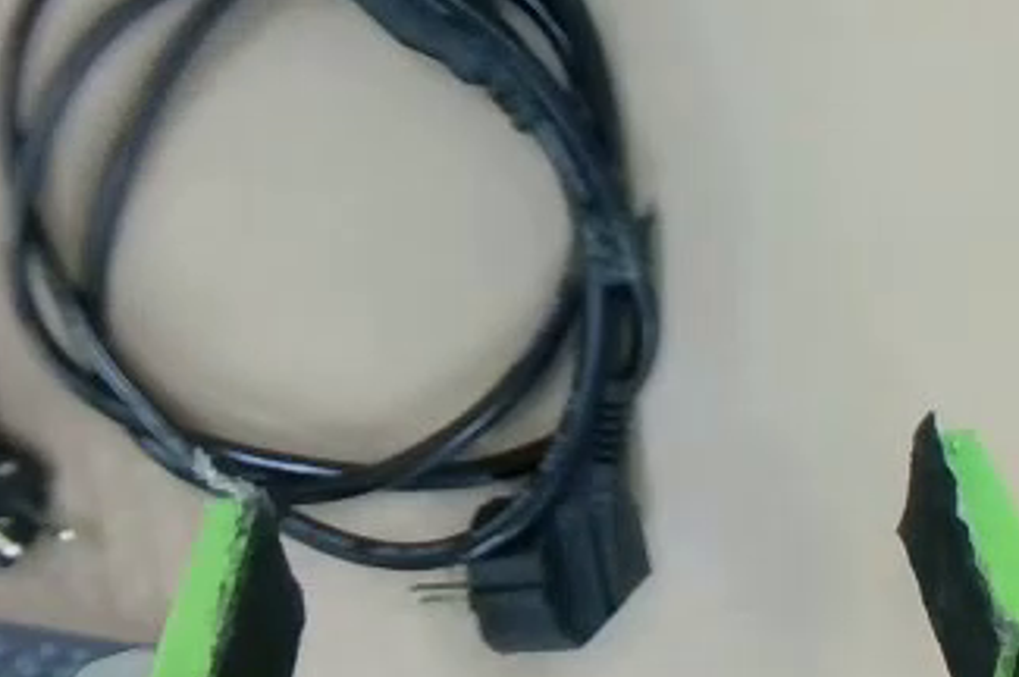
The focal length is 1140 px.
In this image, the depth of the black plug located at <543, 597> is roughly 23.8 centimeters.
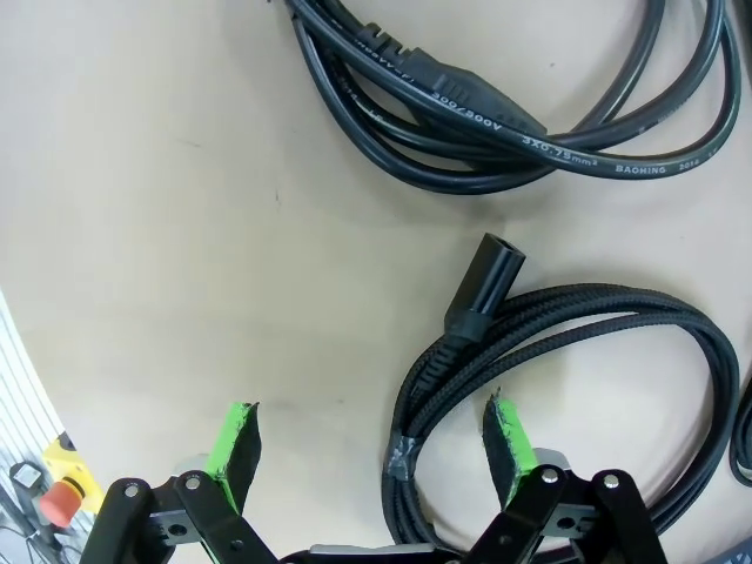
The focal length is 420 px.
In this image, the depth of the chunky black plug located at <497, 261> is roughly 12.1 centimeters.
